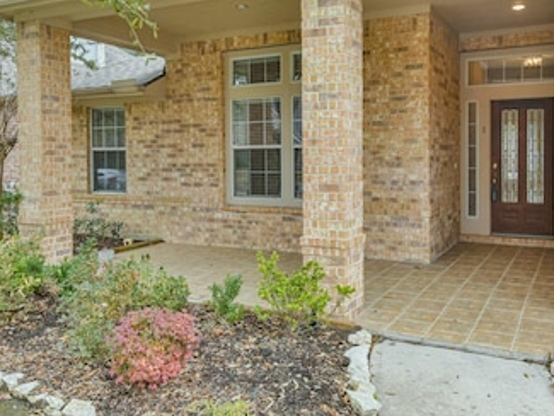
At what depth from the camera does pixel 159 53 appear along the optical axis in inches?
329

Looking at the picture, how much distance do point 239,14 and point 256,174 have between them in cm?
252

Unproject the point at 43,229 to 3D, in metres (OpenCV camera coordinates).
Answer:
(-2.95, 0.24, 6.50)

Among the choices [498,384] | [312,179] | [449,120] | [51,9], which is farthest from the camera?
[449,120]

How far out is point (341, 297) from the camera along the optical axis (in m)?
4.48

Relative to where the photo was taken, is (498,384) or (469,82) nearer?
(498,384)

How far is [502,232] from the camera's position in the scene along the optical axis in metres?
7.75

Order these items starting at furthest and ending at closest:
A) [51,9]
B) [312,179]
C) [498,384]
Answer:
[51,9]
[312,179]
[498,384]

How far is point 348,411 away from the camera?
10.3 feet

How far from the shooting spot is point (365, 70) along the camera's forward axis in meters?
6.67

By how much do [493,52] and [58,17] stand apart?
20.4ft

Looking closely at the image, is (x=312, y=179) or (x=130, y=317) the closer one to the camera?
(x=130, y=317)

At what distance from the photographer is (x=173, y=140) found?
8.51 metres

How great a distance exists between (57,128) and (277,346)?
442 cm

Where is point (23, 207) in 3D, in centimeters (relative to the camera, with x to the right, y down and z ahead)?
(-330, -4, 667)

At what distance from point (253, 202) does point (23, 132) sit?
11.0 ft

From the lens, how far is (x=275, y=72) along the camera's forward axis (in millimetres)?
7607

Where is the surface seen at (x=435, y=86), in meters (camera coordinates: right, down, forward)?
(2.21, -1.70, 6.55)

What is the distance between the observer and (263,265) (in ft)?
14.3

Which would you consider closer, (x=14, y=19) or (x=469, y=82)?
(x=14, y=19)

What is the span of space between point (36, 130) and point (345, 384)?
511 centimetres

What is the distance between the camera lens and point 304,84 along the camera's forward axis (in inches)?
178

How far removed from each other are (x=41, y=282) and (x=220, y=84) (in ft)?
13.6
